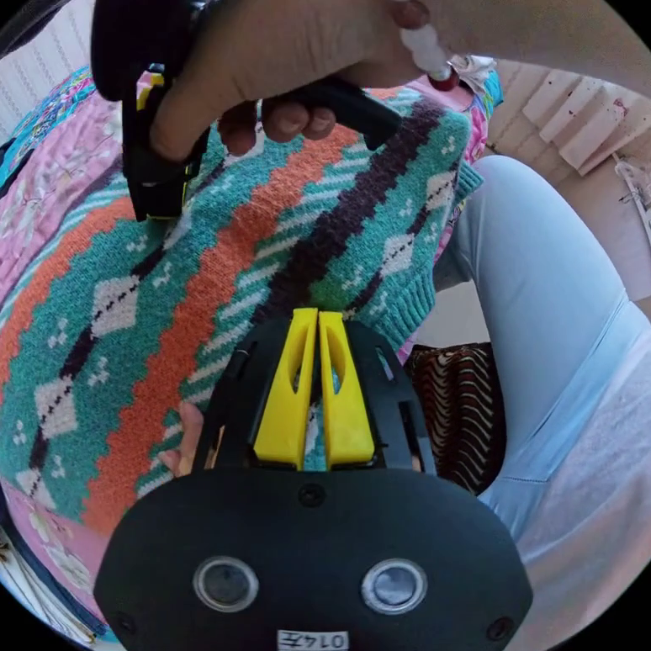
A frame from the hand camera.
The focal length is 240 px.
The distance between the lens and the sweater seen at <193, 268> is 147 millimeters.
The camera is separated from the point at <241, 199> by 153 millimeters.
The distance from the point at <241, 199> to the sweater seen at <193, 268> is 62 millimeters.
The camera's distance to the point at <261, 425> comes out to 70 millimeters.
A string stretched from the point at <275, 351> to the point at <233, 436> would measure 39 millimeters.
